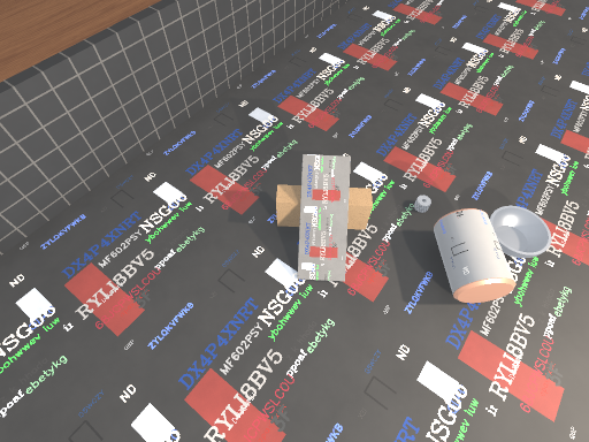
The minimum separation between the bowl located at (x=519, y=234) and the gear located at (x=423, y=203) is 84 millimetres.
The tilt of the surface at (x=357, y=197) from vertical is 90°.
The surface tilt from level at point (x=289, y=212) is 90°.
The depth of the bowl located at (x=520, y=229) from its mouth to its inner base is 28 millimetres.
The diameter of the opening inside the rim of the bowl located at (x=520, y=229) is 76 millimetres.
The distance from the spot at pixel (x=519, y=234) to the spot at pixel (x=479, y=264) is 158 millimetres.
